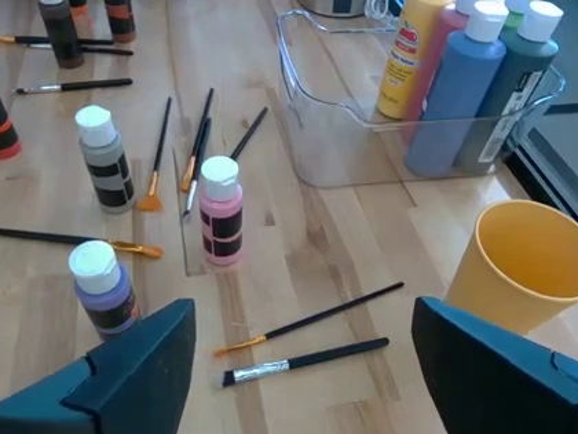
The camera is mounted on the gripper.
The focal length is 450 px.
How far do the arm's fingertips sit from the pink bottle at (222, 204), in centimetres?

23.1

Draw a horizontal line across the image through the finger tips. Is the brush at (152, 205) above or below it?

above

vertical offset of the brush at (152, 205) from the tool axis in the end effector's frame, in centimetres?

down: 5.9

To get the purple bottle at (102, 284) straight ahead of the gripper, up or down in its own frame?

down

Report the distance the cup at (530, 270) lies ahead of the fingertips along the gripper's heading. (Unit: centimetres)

20.8

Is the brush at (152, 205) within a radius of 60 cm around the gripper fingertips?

yes

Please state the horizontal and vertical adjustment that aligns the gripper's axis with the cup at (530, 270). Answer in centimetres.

right: 18.2, then down: 7.9

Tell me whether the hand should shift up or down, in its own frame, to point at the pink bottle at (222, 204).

down

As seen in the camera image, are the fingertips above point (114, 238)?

no

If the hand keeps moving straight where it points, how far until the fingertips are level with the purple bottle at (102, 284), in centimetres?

14.7

